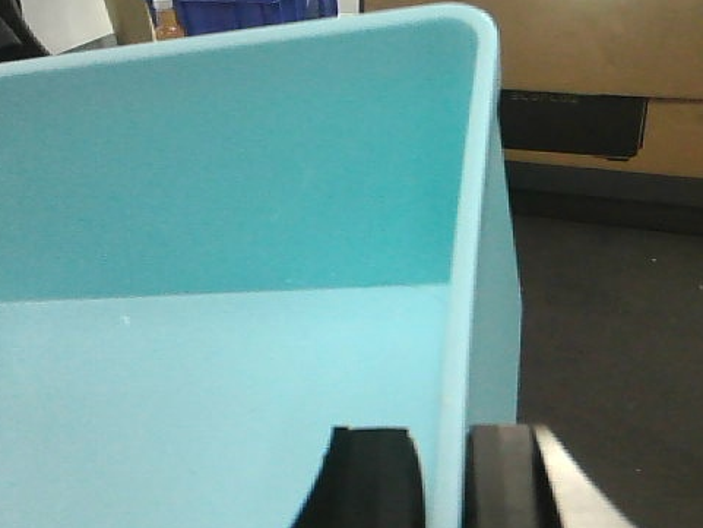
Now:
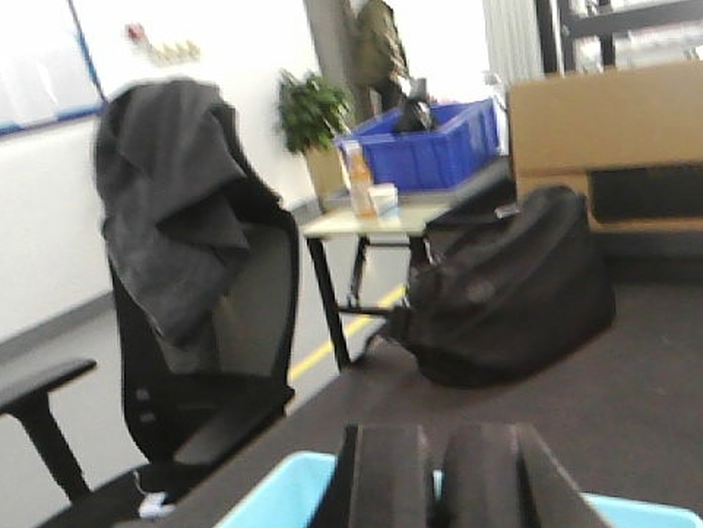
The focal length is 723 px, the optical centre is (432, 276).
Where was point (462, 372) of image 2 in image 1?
hidden
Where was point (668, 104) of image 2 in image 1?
[541, 23]
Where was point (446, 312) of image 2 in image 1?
hidden
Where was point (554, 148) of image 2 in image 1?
hidden
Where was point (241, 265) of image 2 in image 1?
hidden
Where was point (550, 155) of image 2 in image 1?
hidden
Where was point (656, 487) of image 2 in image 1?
hidden
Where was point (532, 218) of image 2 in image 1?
hidden
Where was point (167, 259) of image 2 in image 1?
out of view
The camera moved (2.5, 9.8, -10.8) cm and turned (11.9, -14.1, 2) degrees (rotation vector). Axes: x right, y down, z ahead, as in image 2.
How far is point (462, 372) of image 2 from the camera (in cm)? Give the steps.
In image 1: hidden, so can't triangulate
Estimated depth ≈ 83.9 cm
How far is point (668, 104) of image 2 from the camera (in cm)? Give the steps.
In image 1: (541, 23)
Lens distortion: small
Corrected for the turn = (541, 23) rotated by (-11.9, 14.1, -2) degrees = (717, 165)
Shift in y = 165 - 104 = 61 px
Pixels from centre = 165 - 276 = -111 px
Depth = (focal length × move down - pixels from centre × move ahead) / shift = (723 × 9.8 - (-111) × (-10.8)) / 61 = (7085.4 - 1198.8) / 61 = 5886.6 / 61 = 96.5 cm
